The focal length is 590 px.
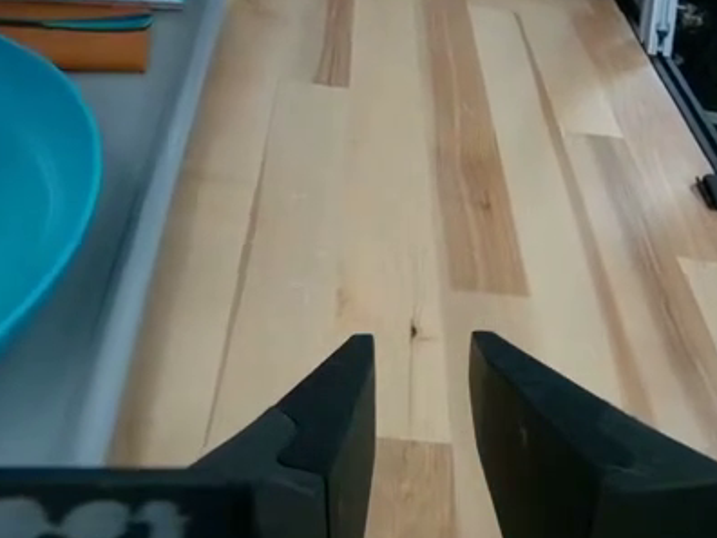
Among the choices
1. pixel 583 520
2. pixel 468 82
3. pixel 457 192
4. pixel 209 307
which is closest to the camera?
pixel 583 520

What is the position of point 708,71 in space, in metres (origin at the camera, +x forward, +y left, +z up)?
(0.578, -0.356, 0.201)

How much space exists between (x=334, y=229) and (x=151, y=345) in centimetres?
10.1

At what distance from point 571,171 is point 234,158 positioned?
0.195 metres

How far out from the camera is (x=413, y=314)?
260 millimetres

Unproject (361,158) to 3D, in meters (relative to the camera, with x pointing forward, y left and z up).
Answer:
(0.325, -0.002, 0.061)

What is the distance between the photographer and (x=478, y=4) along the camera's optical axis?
0.471m

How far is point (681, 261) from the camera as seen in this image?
306 mm

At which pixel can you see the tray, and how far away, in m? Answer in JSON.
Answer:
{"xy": [163, 198], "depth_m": 0.256}

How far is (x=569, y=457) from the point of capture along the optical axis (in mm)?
66

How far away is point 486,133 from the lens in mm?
357

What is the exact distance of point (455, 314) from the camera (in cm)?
26.3

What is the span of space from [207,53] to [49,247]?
0.510 ft

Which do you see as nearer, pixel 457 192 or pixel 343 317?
pixel 343 317

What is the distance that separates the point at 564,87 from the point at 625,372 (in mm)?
230

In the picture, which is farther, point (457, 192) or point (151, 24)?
point (151, 24)

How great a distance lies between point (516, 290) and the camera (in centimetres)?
27.7

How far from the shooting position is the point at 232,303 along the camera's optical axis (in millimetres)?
251
